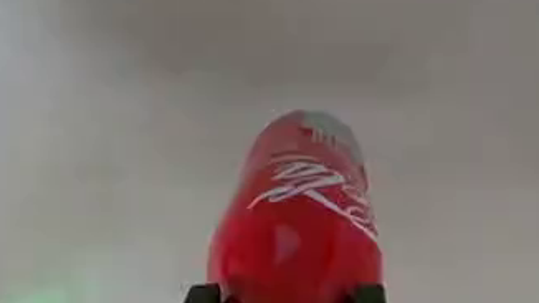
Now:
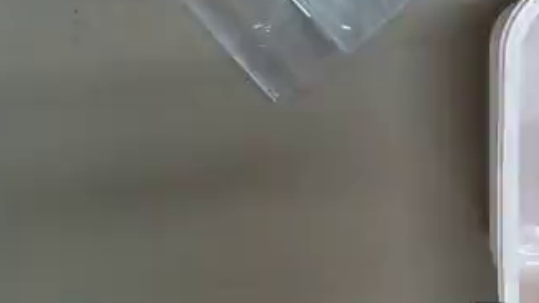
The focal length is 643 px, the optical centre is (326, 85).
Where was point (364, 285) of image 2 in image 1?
out of view
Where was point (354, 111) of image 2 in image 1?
out of view
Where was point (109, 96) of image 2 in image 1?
out of view
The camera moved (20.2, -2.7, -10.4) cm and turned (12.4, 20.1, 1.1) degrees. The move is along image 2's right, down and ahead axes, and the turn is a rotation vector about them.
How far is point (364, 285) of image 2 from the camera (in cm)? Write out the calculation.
Match in image 1: out of view, so can't triangulate
Estimated depth ≈ 64.6 cm
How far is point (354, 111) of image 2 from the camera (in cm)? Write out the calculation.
Match in image 1: out of view, so can't triangulate
Estimated depth ≈ 61.6 cm
